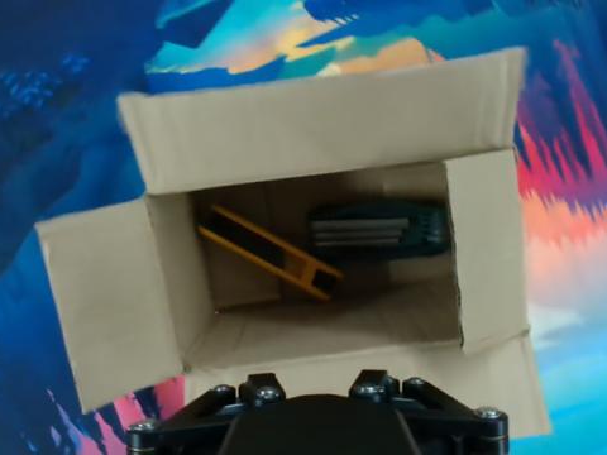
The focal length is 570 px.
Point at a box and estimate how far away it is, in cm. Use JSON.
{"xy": [272, 149], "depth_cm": 30.6}
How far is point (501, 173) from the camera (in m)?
0.31
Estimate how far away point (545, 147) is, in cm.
46.2
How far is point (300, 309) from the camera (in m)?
0.44
